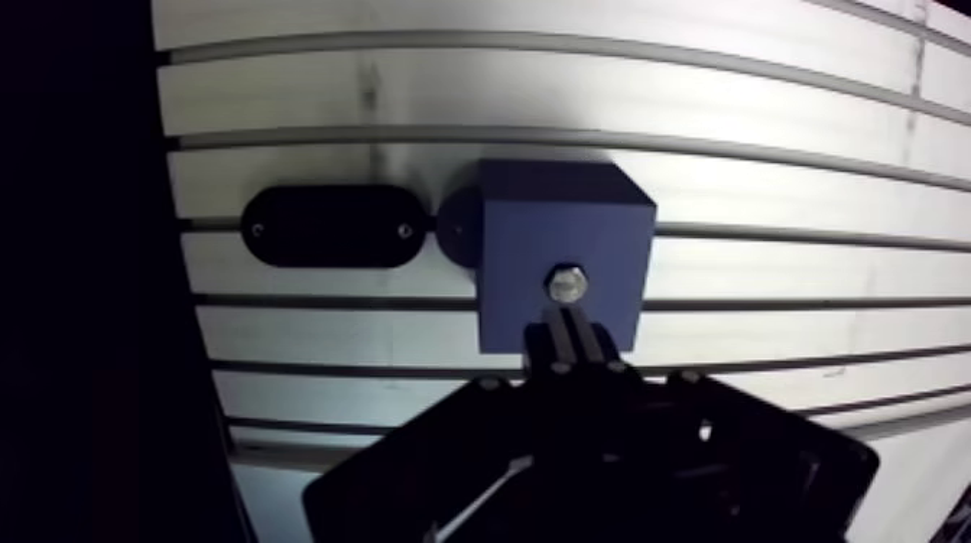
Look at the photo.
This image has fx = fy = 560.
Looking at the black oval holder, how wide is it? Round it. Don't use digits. Four centimetres
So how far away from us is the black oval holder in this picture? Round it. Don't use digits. Twenty-nine centimetres
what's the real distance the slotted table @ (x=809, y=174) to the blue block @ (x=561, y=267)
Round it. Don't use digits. Nineteen centimetres
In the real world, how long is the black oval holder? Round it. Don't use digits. Eleven centimetres
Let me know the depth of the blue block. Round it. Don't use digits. Twenty-four centimetres
